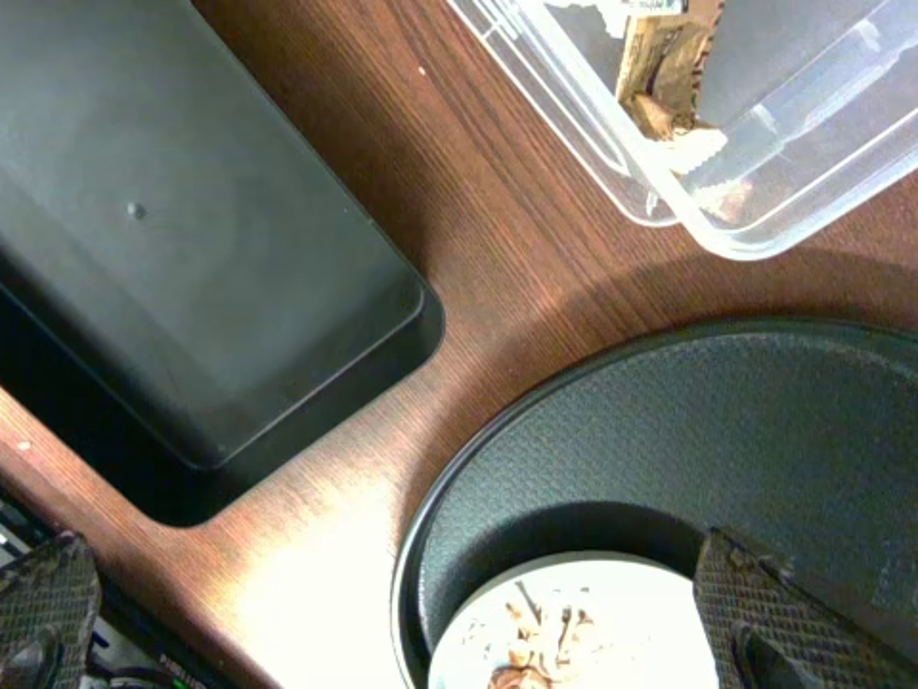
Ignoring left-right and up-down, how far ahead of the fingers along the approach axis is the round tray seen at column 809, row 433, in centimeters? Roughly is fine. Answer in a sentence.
The along-axis distance from the fingertips to the round tray seen at column 809, row 433 works out to 20 cm.
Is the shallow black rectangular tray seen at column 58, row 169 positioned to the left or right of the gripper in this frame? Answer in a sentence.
With respect to the fingers, the shallow black rectangular tray seen at column 58, row 169 is located on the left.
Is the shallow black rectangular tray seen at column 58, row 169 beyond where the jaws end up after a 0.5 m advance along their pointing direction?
No
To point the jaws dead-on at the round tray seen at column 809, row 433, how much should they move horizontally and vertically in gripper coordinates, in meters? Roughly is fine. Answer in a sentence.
To line the gripper up with the round tray seen at column 809, row 433 in its own frame, it should move 0.22 m to the right and 0.11 m down.
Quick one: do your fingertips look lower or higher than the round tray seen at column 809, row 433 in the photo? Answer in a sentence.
In the photo, the fingertips appear lower than the round tray seen at column 809, row 433.
